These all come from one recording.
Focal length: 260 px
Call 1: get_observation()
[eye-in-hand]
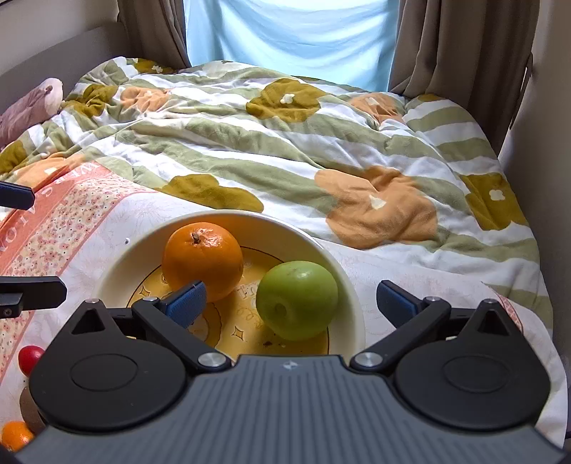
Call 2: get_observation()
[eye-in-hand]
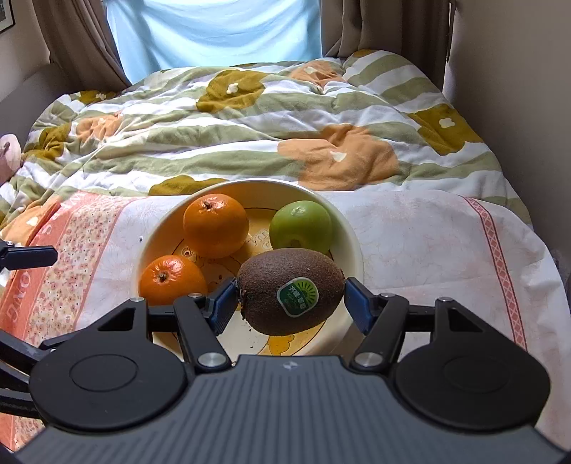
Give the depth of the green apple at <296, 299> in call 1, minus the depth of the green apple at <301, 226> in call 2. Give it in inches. -2.2 inches
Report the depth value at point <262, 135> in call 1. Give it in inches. ~27.1 inches
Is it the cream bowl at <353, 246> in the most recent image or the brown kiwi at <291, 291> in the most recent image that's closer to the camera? the brown kiwi
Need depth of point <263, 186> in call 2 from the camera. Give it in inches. ~10.6 inches
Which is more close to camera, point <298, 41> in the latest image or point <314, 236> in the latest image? point <314, 236> in the latest image
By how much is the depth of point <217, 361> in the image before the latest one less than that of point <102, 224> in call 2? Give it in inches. 9.4 inches
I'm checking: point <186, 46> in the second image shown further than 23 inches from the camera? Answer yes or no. yes
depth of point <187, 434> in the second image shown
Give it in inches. ~1.3 inches
